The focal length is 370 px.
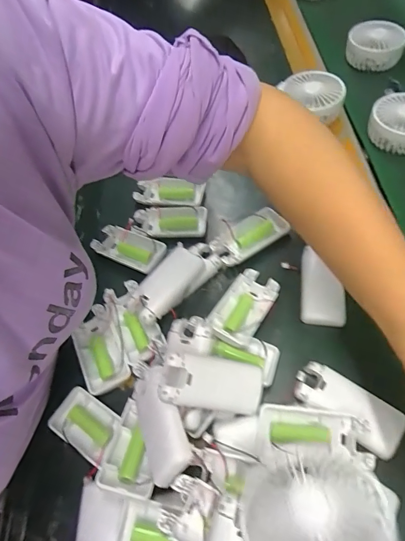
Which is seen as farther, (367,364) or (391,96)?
(391,96)

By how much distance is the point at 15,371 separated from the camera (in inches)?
10.59

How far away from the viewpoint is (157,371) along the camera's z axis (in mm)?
341

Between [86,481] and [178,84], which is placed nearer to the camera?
[178,84]

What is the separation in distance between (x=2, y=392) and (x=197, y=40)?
0.274 m

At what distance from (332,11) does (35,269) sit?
777 millimetres

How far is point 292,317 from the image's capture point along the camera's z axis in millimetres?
402

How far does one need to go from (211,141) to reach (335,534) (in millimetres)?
250

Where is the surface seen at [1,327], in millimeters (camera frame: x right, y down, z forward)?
(-134, 38, 246)

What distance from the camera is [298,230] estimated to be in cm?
30.1

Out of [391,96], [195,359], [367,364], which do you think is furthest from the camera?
[391,96]

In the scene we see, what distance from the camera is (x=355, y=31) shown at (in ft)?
1.932

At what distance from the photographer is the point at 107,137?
0.767 ft

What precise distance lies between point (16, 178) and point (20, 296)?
0.262 feet

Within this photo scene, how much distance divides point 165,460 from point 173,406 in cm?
4.0

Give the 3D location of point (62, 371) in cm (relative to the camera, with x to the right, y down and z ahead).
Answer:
(-16.1, 11.6, 42.4)

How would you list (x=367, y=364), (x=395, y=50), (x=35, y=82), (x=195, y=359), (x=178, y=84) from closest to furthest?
(x=35, y=82) → (x=178, y=84) → (x=195, y=359) → (x=367, y=364) → (x=395, y=50)

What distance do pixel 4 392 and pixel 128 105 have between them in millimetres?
212

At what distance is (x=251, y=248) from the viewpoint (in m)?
0.433

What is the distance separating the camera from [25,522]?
331mm

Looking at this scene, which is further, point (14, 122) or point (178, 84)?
point (178, 84)

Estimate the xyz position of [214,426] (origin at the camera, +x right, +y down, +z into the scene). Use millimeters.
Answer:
(11, 140, 332)

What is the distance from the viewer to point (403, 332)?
0.734 ft
